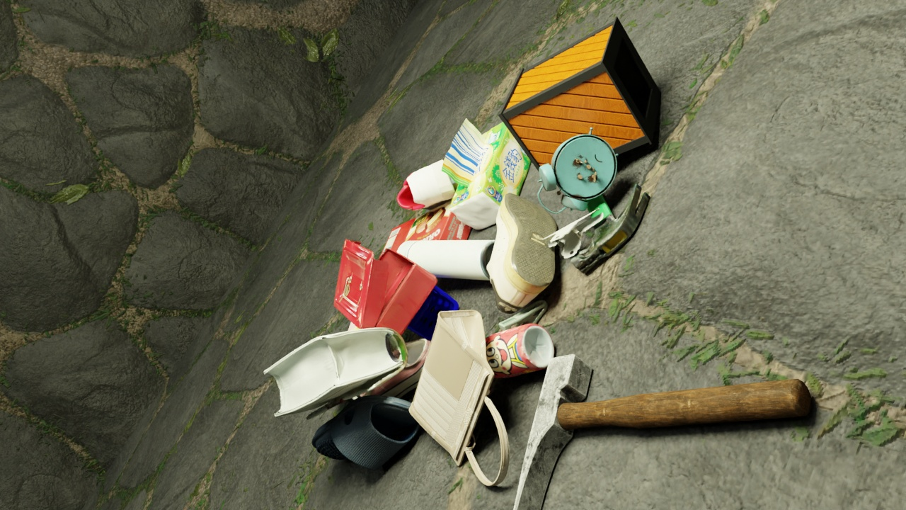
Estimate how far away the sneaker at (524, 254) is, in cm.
98.4
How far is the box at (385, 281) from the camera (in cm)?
106.3
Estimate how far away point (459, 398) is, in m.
0.79
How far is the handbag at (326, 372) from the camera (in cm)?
99.0
